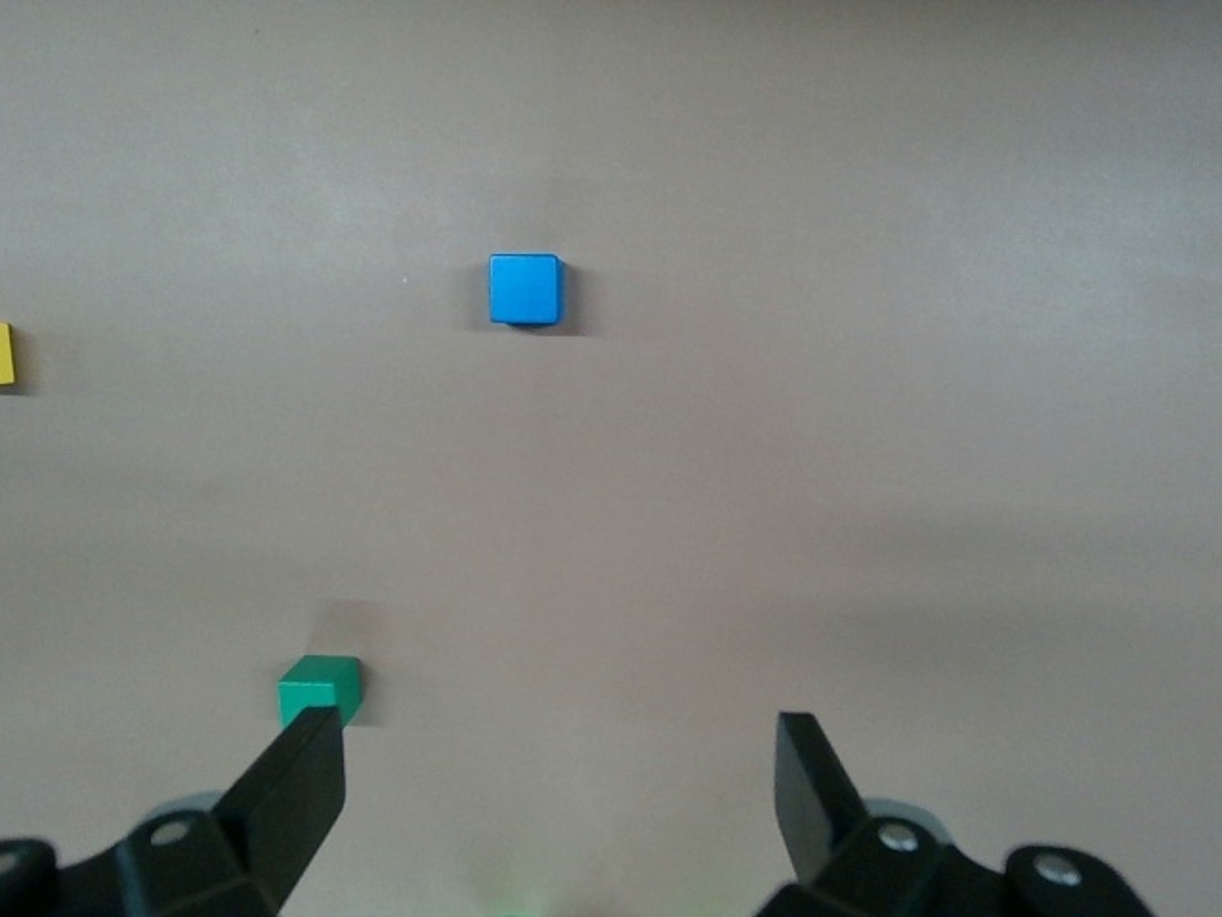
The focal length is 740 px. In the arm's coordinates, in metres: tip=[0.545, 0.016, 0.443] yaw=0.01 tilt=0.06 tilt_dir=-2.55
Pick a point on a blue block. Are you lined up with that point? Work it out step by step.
Blue block: pixel (524, 281)
Spot straight below the gripper: (626, 451)
Offset right in the picture ≈ -0.070 m
Offset up in the picture ≈ 0.133 m
Picture right, in the arm's axes = (cos(yaw), sin(yaw)) = (cos(0.01), sin(0.01)) = (1.000, 0.010)
Picture up, in the arm's axes = (-sin(yaw), cos(yaw)) = (-0.010, 1.000)
Move = offset right * picture right + offset up * picture up = -0.070 * (1.000, 0.010) + 0.133 * (-0.010, 1.000) = (-0.071, 0.132) m
New position = tip + move = (0.545, 0.016) + (-0.071, 0.132) = (0.474, 0.148) m
Length of the move = sqrt((-0.071)^2 + 0.132^2) = 0.150 m
Lined up (within 0.02 m)? 0.150 >= 0.02, so no
